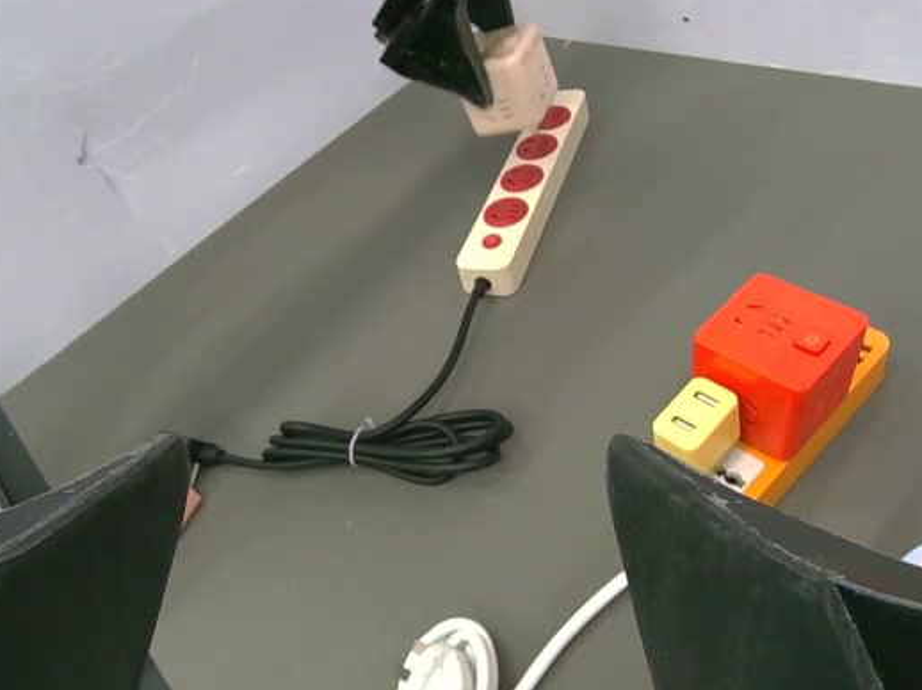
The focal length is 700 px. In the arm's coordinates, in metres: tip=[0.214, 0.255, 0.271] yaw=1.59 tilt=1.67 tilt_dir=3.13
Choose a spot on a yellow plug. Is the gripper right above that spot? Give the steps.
Yellow plug: at (696, 425)
Going straight down, the gripper lands: below the picture
Offset right in the picture ≈ 0.094 m
Offset up in the picture ≈ 0.124 m
Picture right, in the arm's axes = (cos(yaw), sin(yaw)) = (cos(1.59), sin(1.59)) = (-0.019, 1.000)
Picture up, in the arm's axes = (-sin(yaw), cos(yaw)) = (-1.000, -0.019)
Move = offset right · picture right + offset up · picture up = 0.094 · (-0.019, 1.000) + 0.124 · (-1.000, -0.019) = (-0.126, 0.092) m
Target = tip + move = (0.214, 0.255) + (-0.126, 0.092) = (0.088, 0.347) m
Distance to move = √((-0.126)² + 0.092²) = 0.156 m
Lined up (within 0.02 m)? 0.156 ≥ 0.02, so no
